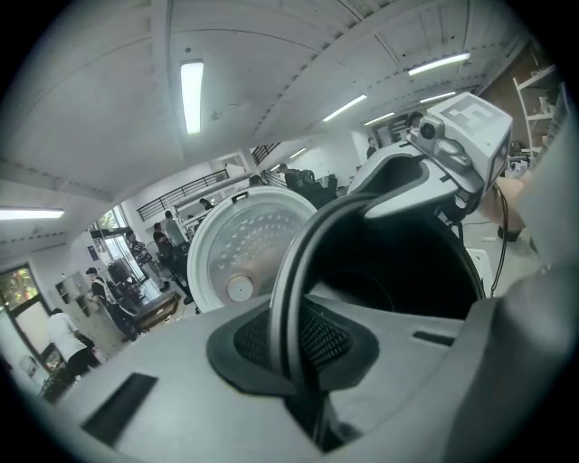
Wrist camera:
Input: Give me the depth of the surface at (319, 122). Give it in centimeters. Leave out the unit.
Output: 393.5
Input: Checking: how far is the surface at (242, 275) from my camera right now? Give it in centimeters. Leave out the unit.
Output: 20.7
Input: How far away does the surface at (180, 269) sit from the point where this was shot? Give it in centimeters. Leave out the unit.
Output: 162.8
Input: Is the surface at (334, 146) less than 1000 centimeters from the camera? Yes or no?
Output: Yes.
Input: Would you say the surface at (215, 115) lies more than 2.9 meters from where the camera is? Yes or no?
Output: No.
